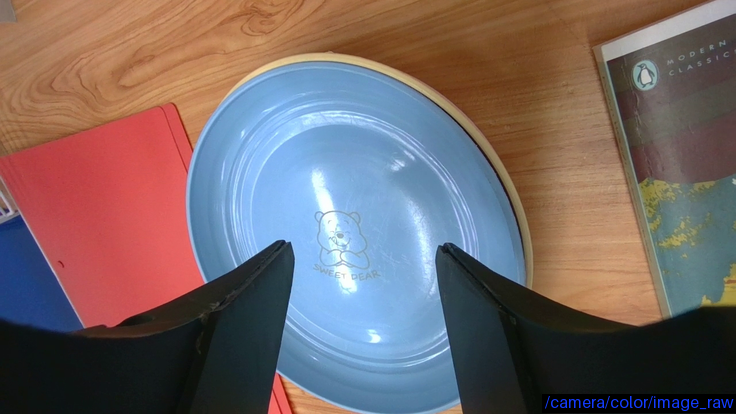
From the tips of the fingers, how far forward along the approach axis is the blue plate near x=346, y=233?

Estimated 41 millimetres.

